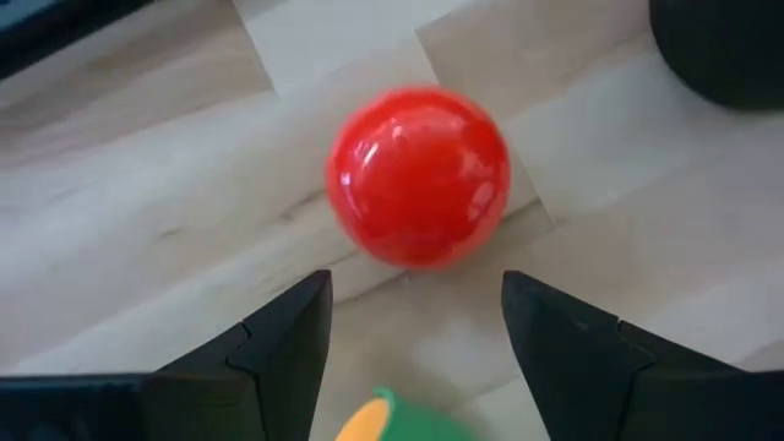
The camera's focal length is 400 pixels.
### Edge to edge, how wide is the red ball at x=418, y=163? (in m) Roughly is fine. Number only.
0.05

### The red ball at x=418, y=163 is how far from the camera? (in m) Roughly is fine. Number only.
0.11

